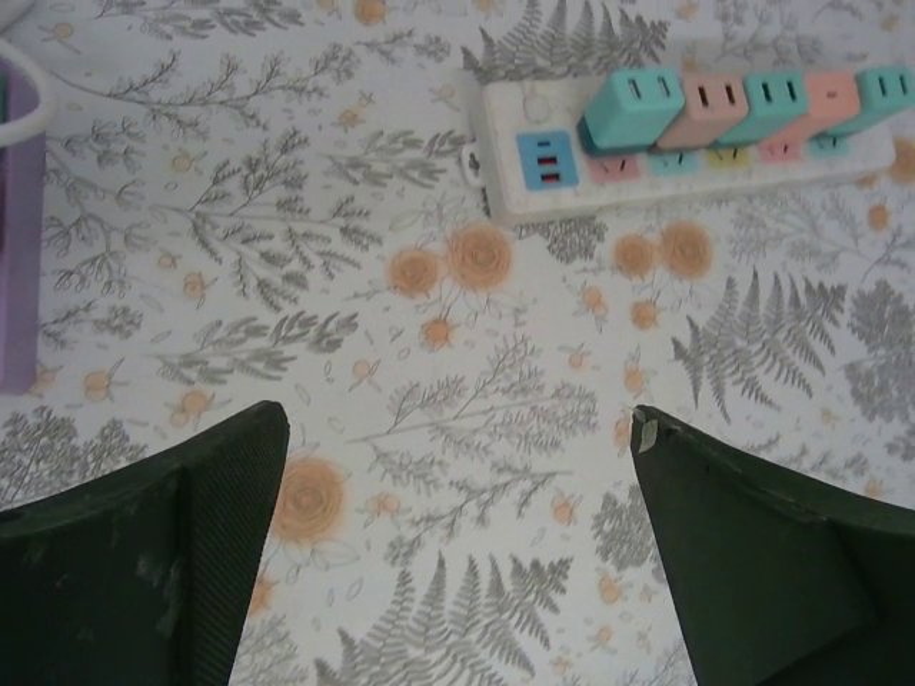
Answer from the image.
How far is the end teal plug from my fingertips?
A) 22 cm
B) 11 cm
A)
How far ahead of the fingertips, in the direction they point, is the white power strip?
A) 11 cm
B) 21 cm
B)
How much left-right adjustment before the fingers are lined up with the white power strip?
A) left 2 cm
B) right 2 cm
B)
